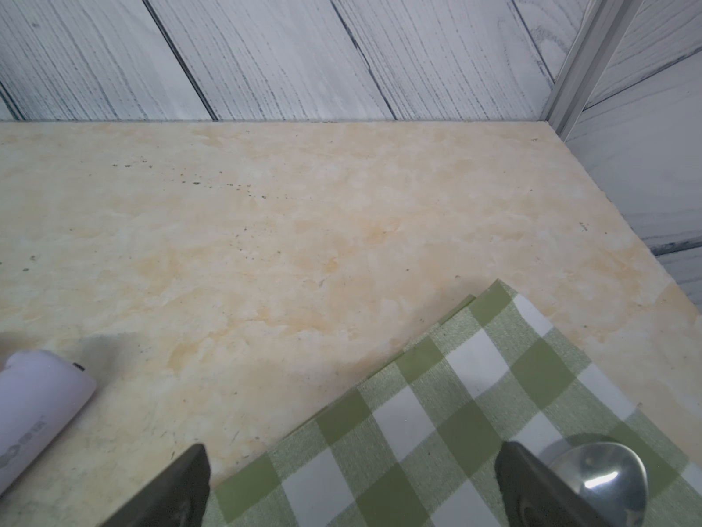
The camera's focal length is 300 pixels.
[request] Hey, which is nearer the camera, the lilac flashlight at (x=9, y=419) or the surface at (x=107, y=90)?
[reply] the lilac flashlight at (x=9, y=419)
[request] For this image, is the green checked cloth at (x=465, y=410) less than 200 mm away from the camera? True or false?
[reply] true
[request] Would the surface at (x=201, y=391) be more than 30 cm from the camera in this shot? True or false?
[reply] false
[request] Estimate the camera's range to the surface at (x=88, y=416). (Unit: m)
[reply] around 0.159 m
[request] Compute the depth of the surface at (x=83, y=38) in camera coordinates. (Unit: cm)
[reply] around 32.7 cm
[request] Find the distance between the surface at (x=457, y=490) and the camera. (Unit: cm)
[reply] around 11.9 cm
